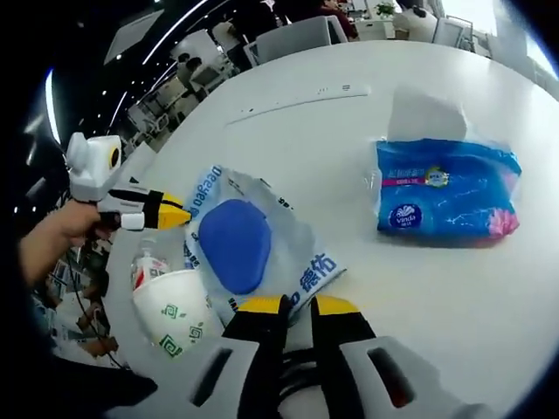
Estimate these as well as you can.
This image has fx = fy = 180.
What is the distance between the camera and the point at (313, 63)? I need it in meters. About 0.431 m.
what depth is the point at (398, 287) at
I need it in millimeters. About 111 mm.
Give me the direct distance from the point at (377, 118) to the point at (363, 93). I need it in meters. About 0.083 m.
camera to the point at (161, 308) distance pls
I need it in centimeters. About 9.4 cm.
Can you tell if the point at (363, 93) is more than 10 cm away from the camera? Yes.
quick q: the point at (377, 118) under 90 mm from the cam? No.
